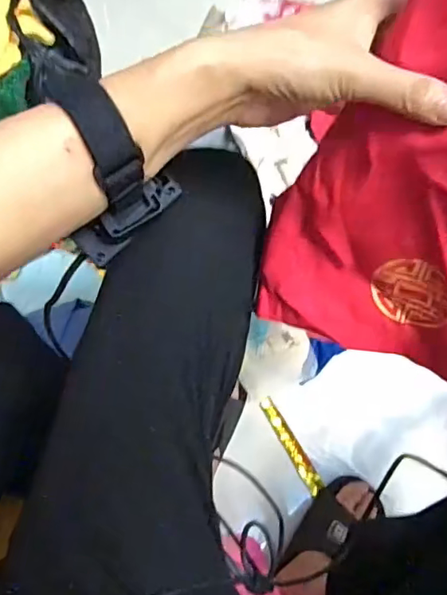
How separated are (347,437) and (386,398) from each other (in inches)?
3.13

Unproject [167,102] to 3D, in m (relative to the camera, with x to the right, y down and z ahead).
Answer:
(-0.028, -0.096, 0.266)

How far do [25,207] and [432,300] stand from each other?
0.269m

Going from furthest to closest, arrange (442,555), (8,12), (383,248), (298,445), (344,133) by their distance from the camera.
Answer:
1. (298,445)
2. (8,12)
3. (442,555)
4. (383,248)
5. (344,133)

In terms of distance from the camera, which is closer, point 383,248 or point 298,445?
point 383,248

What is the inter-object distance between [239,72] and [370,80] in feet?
0.214

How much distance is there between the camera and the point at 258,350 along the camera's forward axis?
2.441 feet

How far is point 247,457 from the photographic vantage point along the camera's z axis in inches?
27.81

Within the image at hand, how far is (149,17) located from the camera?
3.831ft

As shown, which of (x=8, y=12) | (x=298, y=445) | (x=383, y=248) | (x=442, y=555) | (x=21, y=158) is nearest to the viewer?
(x=21, y=158)

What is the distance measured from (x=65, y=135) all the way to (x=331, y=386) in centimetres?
60.1

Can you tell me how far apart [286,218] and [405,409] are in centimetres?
48.7

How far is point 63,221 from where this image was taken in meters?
0.267

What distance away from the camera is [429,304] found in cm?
37.6

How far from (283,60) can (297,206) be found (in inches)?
4.53

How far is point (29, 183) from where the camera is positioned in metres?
0.237

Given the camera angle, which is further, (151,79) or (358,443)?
(358,443)

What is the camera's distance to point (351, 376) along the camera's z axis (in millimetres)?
775

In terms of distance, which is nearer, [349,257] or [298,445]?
[349,257]

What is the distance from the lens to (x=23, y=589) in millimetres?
332

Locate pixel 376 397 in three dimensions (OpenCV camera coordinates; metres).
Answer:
(0.214, 0.143, 0.769)

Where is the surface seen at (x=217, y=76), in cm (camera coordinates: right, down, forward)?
(-0.4, -11.0, 27.0)

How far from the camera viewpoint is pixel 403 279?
0.373m
